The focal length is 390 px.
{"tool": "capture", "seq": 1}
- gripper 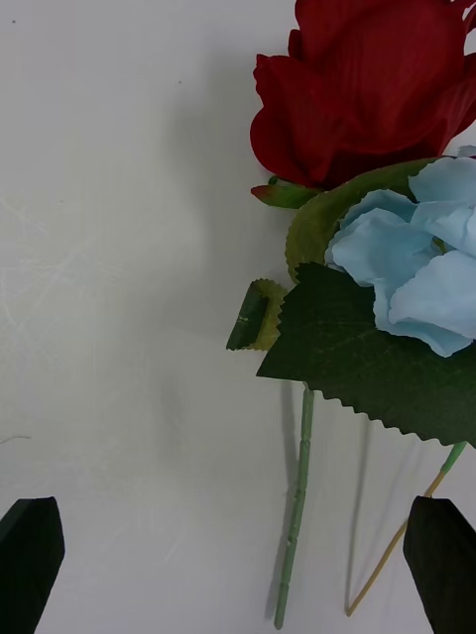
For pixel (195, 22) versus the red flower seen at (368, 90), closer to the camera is the red flower seen at (368, 90).
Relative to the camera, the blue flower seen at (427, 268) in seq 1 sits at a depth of 11.1 cm.
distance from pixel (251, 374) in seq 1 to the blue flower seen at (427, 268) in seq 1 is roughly 10.4 cm
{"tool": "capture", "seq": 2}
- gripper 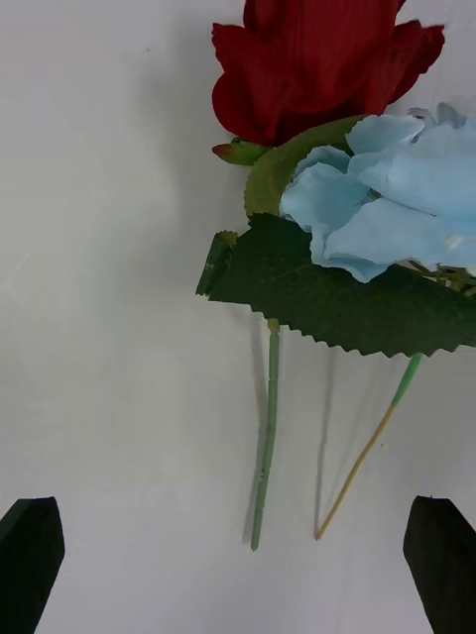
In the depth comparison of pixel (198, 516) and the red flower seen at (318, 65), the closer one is the red flower seen at (318, 65).
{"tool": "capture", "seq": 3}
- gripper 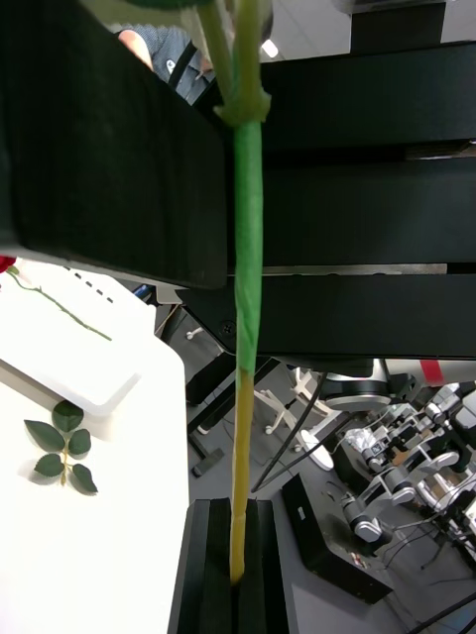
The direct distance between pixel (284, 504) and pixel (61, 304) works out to 226.9 cm.
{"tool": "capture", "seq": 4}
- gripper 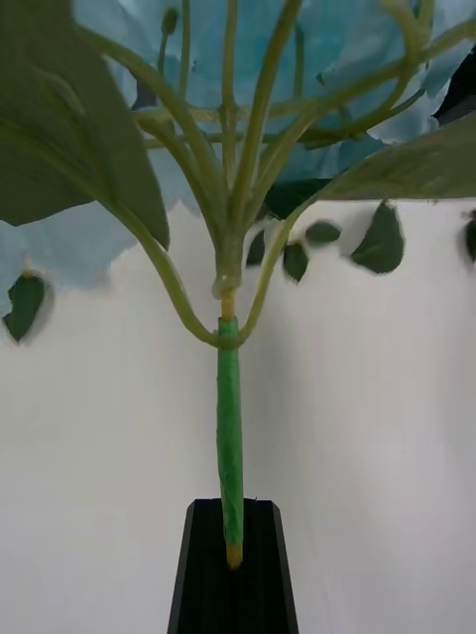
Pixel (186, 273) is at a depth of 37.4 cm.
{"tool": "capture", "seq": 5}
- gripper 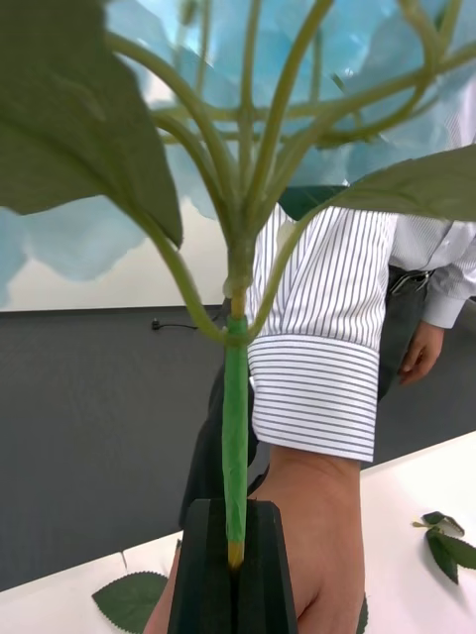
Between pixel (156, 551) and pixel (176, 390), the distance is 130.2 cm.
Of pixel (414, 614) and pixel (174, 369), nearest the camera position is pixel (414, 614).
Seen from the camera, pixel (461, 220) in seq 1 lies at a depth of 10.4 cm.
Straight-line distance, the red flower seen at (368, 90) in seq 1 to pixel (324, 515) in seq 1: 21.4 cm.
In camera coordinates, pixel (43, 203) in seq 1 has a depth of 15.6 cm.
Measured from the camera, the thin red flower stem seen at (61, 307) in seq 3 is 73.8 cm away.
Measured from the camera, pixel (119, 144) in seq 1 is 15.6 cm away.
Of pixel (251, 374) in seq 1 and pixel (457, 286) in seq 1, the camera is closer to pixel (457, 286) in seq 1.
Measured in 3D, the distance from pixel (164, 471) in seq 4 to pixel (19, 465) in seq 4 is 11.2 cm.
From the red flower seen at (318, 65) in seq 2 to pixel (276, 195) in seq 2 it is 4.6 cm.
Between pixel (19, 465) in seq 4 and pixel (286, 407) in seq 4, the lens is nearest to pixel (19, 465) in seq 4.
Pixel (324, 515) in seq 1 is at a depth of 22.5 cm.
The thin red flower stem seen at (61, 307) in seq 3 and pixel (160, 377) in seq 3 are 26.1 cm apart.
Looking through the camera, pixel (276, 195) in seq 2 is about 15.7 cm away.
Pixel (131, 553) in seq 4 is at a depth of 31.1 cm.
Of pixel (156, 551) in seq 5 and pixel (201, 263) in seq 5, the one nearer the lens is pixel (156, 551) in seq 5.
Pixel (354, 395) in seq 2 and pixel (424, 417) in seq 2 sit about 6.2 cm from each other.
